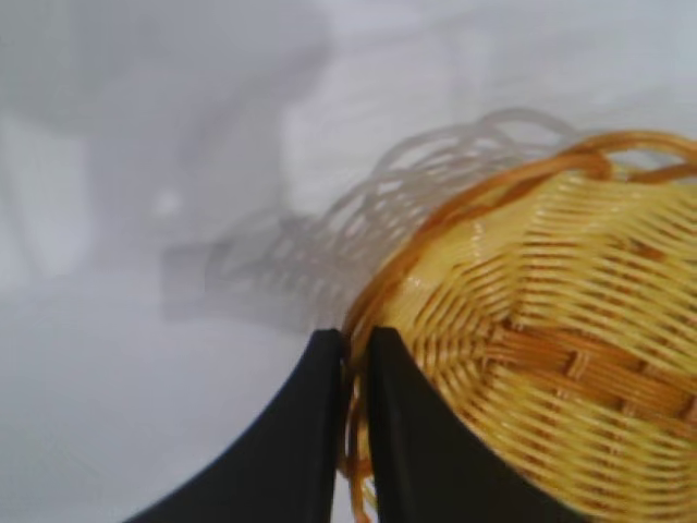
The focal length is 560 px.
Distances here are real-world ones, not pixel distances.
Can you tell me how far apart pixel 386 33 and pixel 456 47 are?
2.1 cm

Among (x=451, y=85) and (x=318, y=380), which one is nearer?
(x=318, y=380)

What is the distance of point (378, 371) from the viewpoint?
0.101 m

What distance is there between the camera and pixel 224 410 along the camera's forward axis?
0.180 metres

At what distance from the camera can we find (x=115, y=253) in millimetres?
163

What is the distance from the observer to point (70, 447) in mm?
175

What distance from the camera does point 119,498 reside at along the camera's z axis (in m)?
0.181

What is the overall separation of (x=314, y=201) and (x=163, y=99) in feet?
0.164

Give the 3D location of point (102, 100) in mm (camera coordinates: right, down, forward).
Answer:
(-68, -40, 153)

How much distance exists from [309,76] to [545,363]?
0.106 meters

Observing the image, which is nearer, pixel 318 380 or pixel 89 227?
pixel 318 380

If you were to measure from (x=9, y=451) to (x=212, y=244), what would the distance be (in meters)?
0.089

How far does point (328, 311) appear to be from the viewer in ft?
0.580

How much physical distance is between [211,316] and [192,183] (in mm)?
41

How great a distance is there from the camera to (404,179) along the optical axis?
17.1cm

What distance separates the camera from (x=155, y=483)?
0.182 metres

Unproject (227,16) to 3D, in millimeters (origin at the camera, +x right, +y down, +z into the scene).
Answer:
(-35, -62, 153)

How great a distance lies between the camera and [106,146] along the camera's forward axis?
0.512 ft

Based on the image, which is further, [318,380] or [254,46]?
[254,46]

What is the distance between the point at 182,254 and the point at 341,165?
0.054m

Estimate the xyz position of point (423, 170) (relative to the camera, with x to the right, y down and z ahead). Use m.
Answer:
(0.021, -0.023, 0.171)
